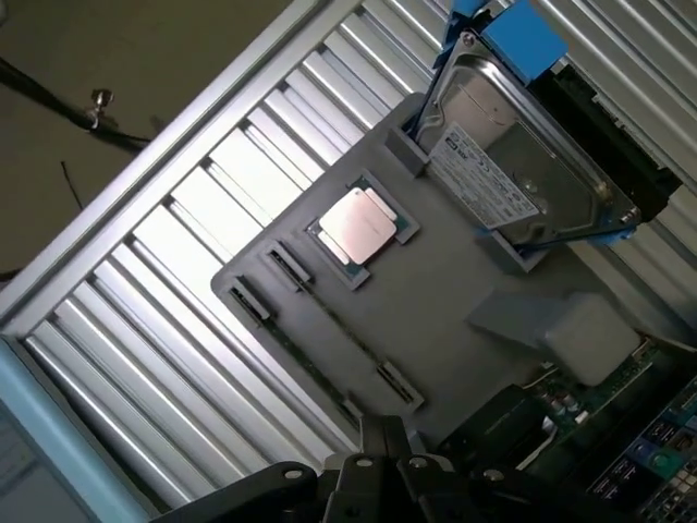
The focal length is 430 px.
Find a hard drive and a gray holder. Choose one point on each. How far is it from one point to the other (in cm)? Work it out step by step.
Hard drive: at (522, 163), depth ≈ 18.8 cm
Gray holder: at (457, 327), depth ≈ 30.3 cm
Offset across the image ≈ 8.8 cm
Depth offset = 30.3 − 18.8 = 11.5 cm
Total distance = √(offset across the image² + depth offset²) = √(8.8² + 11.5²) = 14.5 cm
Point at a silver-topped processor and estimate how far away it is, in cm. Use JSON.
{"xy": [359, 224], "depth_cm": 29.1}
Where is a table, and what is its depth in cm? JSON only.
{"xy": [219, 206], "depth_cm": 31.4}
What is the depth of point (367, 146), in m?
0.308
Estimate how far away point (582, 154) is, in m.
0.158
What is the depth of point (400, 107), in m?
0.309
